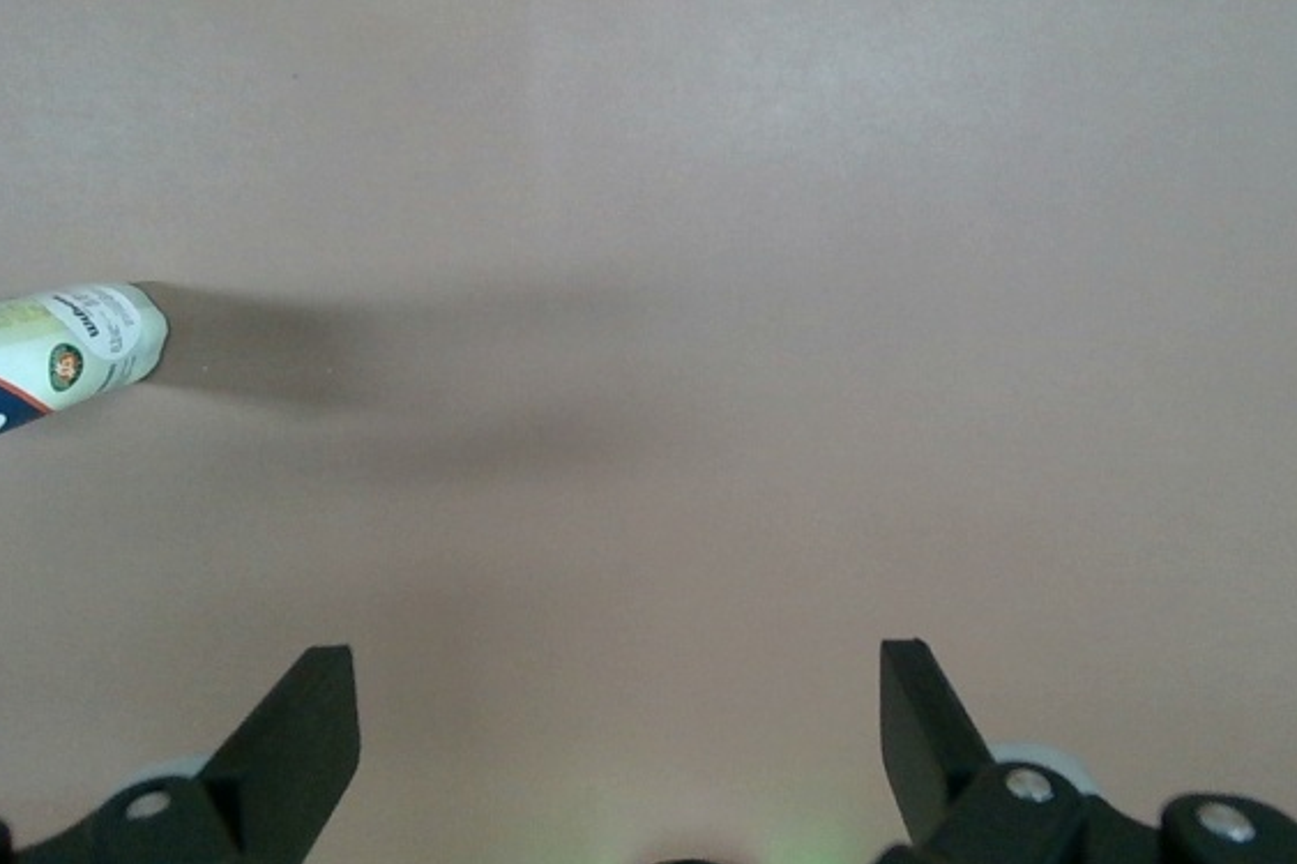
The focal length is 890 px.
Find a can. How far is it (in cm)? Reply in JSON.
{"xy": [19, 362], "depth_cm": 48.1}
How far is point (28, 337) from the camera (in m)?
0.493
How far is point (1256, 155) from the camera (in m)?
0.608
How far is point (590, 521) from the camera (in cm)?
65.6
